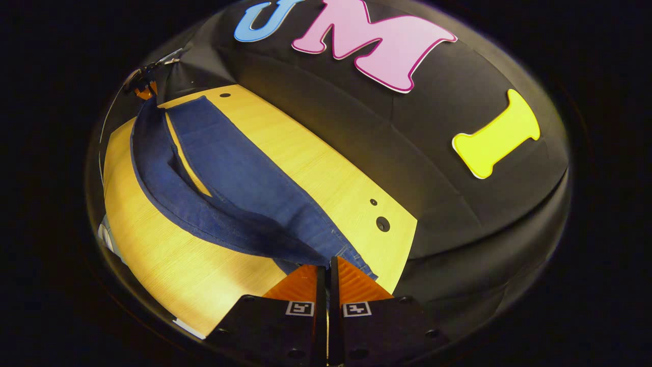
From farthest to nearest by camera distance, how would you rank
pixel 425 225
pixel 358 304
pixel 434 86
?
pixel 425 225
pixel 434 86
pixel 358 304

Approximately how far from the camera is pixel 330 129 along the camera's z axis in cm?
51.7

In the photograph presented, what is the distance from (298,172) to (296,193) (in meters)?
0.089

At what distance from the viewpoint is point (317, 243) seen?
338 mm

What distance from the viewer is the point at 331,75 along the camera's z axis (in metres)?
0.339

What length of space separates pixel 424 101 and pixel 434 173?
220 millimetres

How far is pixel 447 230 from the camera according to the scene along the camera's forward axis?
0.467 m

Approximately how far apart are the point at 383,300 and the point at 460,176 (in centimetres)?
43.6

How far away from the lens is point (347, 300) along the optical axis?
71 millimetres

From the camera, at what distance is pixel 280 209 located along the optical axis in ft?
1.151

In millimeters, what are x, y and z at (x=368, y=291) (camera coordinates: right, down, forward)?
(26, 73, 80)

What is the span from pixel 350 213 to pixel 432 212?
0.300m

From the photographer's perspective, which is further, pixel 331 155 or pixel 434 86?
pixel 331 155

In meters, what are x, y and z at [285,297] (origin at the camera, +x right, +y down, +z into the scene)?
(-0.024, 0.072, 0.072)

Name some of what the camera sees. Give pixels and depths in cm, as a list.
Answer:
- jeans [239, 178]: 34.8 cm

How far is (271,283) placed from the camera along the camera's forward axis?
240 mm

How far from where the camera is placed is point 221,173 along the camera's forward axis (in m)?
0.333

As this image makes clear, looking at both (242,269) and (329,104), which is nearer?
(242,269)
